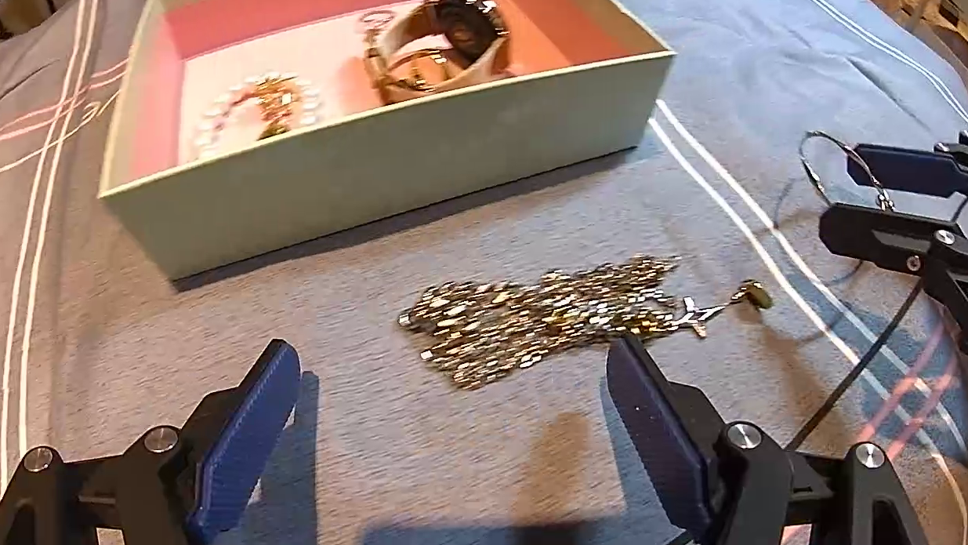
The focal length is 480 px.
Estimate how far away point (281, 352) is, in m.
0.11
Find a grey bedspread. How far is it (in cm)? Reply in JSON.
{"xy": [417, 518], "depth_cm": 10.7}
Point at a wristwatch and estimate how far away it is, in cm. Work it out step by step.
Position in the image: (461, 16)
Opposite edges: (368, 72), (503, 23)
Apparent size = √((503 - 368)² + (72 - 23)²) = 144 px
True size ≈ 6.2 cm
Distance from the camera = focal length × true size / apparent size = 480 × 6.2 / 144 = 20.7 cm
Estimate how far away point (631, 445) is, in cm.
11.9
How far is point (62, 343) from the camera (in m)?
0.14
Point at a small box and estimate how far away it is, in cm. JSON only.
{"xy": [578, 96], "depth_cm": 15.7}
